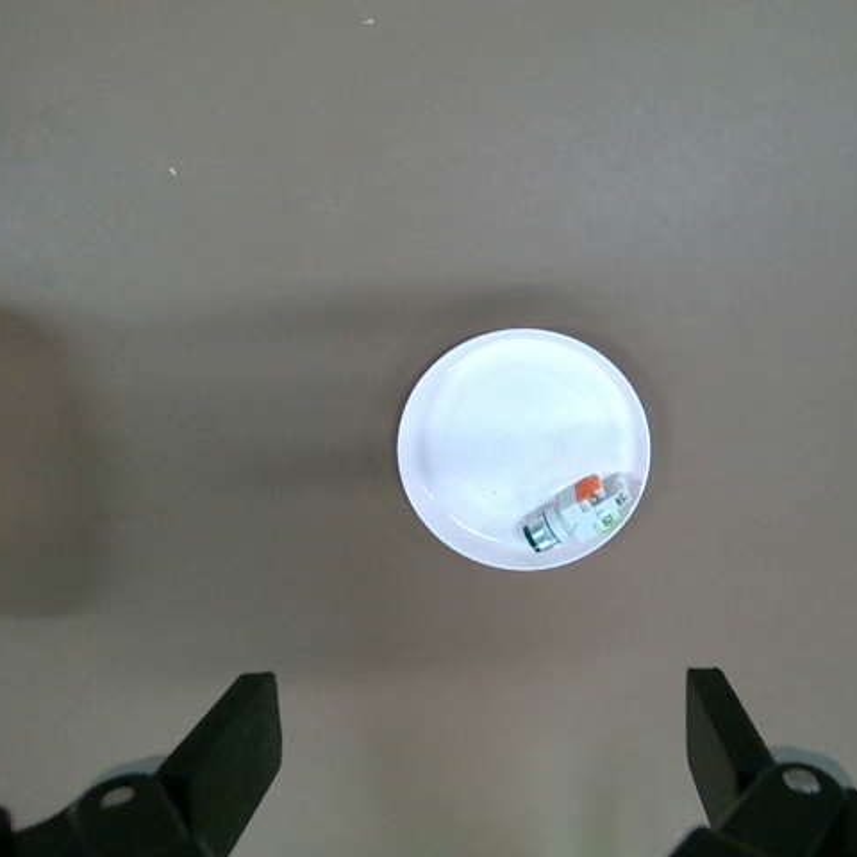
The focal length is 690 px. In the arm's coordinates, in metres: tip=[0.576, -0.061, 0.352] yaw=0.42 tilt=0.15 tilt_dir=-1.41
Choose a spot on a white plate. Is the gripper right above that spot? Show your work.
White plate: at (522, 411)
Going straight down, the gripper lands at: (527, 387)
Error right in the image ≈ -0.005 m
Error up in the image ≈ -0.018 m
Image right, in the arm's axes = (cos(yaw), sin(yaw)) = (cos(0.42), sin(0.42)) = (0.913, 0.408)
Image up, in the arm's axes = (-sin(yaw), cos(yaw)) = (-0.408, 0.913)
Move = error right * image right + error up * image up = -0.005 * (0.913, 0.408) + (-0.018) * (-0.408, 0.913) = (0.003, -0.018) m
New position = tip + move = (0.576, -0.061) + (0.003, -0.018) = (0.579, -0.079) m
Length of the move = sqrt(0.003^2 + (-0.018)^2) = 0.018 m
Lined up (within 0.02 m)? 0.018 < 0.02, so yes
